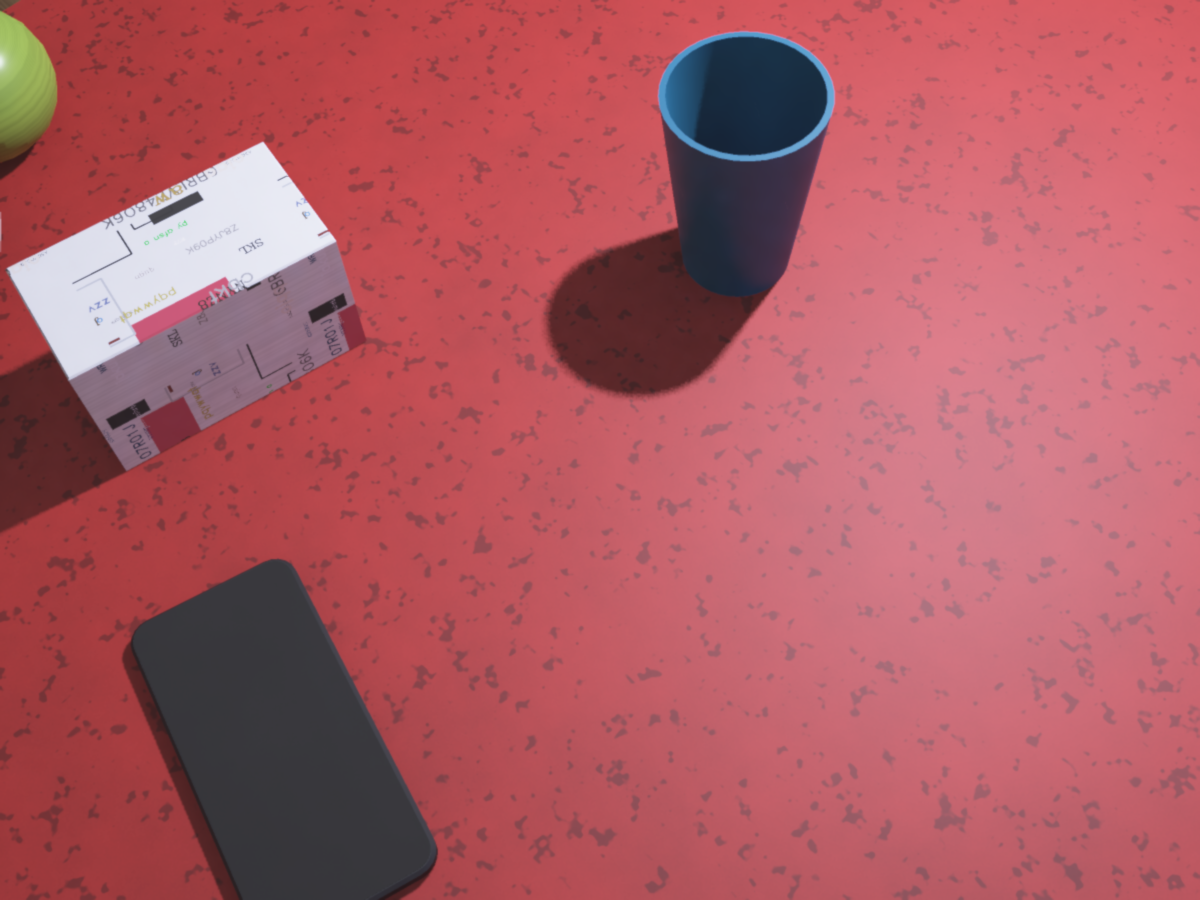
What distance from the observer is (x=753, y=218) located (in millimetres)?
651

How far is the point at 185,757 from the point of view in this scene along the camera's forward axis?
0.595 meters

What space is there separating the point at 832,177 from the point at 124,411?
1.203 feet

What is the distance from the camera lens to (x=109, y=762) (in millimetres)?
604

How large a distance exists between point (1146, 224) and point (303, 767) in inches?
18.86

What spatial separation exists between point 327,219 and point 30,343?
15.8cm

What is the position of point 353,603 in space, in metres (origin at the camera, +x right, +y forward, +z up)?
(-0.108, 0.636, -0.067)

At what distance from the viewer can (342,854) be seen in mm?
572

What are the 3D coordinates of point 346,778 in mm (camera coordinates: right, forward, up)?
(-102, 588, -132)

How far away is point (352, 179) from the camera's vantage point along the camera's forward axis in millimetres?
761

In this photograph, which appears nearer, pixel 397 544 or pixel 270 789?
pixel 270 789

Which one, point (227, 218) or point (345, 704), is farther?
point (227, 218)

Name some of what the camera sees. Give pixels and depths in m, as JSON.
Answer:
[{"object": "cup", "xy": [745, 118], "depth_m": 0.686}]

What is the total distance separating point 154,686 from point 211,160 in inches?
11.78

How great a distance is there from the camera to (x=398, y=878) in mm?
567

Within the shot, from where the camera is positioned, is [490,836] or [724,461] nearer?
[490,836]

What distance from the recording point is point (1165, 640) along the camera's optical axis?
613 millimetres

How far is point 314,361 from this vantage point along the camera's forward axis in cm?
69.5
